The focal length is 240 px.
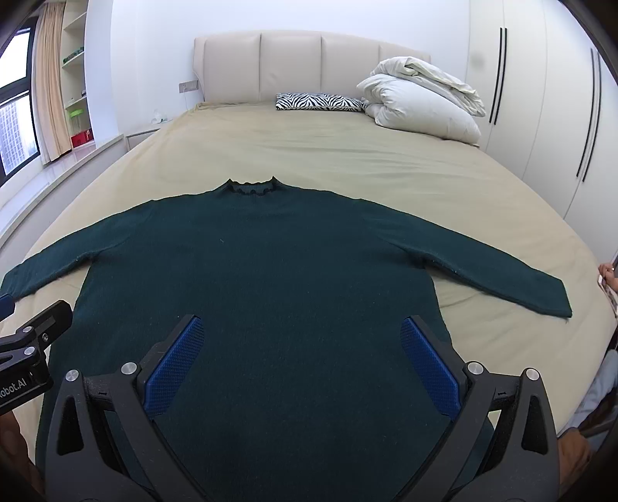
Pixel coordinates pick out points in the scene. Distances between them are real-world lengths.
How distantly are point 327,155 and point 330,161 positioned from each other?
58 mm

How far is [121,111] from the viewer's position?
50.86 inches

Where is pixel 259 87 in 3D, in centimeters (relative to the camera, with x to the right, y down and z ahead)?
(-36.5, -127.9, 153.9)

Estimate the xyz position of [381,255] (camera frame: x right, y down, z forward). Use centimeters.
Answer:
(12.8, 0.6, 39.8)

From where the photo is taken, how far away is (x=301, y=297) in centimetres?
32.9

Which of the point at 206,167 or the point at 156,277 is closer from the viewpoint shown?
the point at 156,277

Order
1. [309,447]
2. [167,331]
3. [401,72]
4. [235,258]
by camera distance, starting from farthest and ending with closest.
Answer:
[401,72] > [235,258] > [167,331] > [309,447]

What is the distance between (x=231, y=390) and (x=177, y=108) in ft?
7.392

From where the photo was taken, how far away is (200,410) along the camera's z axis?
0.204 m

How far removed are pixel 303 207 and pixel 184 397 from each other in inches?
15.86

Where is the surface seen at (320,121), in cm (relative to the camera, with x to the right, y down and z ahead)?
(7.6, -70.4, 116.0)

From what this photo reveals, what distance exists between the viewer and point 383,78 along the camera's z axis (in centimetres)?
107.9

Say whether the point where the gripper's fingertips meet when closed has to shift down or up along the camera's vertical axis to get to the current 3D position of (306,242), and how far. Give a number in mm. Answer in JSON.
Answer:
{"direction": "up", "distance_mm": 53}

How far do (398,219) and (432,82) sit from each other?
109.9 centimetres

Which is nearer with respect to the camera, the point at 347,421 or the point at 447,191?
the point at 347,421

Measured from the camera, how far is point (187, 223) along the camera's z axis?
0.445 metres

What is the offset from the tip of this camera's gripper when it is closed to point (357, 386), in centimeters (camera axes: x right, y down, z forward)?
(5.6, 11.4, 10.7)

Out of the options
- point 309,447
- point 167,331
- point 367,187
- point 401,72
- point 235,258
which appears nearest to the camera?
point 309,447

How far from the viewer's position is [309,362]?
25.8 cm

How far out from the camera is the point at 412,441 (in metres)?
0.183

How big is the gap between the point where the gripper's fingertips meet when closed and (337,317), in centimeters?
18.9

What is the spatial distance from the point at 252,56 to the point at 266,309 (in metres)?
1.950

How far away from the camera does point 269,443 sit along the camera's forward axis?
0.187 meters

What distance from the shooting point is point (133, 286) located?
317mm

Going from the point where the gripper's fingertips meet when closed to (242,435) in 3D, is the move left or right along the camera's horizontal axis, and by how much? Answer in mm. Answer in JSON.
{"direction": "left", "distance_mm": 67}

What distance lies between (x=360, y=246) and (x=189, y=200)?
390mm

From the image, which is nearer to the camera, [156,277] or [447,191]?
[156,277]
